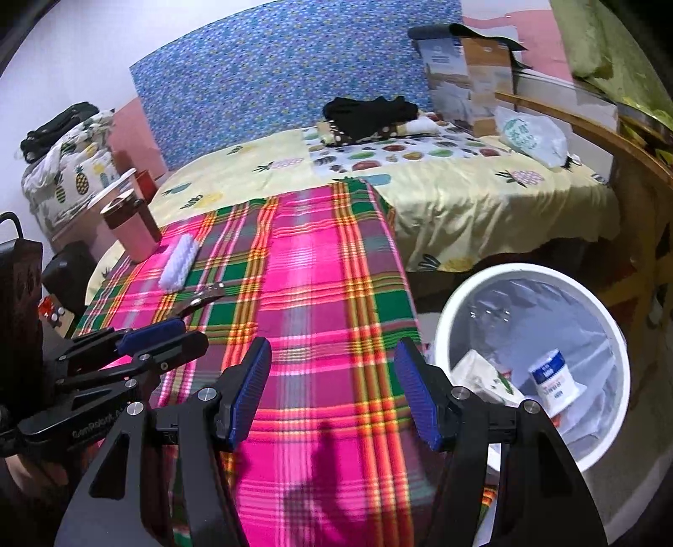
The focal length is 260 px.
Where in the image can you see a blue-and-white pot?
[554,379]

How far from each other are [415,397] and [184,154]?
65.39 inches

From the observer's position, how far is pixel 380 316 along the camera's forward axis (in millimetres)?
244

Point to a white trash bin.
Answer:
(611, 332)

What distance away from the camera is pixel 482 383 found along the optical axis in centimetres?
19.8

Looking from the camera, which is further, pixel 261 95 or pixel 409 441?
pixel 261 95

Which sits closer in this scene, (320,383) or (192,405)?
(192,405)

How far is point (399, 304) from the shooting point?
0.250 metres

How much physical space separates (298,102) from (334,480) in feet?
4.848

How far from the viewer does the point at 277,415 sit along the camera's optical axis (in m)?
0.188

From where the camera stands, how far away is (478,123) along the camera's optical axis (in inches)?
33.85

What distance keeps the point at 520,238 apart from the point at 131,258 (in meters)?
0.961

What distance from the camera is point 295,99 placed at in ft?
3.673

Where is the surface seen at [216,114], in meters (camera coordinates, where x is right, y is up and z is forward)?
(-0.626, 0.911, 1.118)

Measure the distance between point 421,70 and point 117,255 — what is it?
1.644 metres

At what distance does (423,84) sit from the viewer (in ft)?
3.489

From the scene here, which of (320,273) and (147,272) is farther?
(147,272)

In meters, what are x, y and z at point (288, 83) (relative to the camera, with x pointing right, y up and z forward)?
(-0.215, 1.025, 1.054)

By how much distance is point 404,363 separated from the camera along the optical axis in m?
0.103
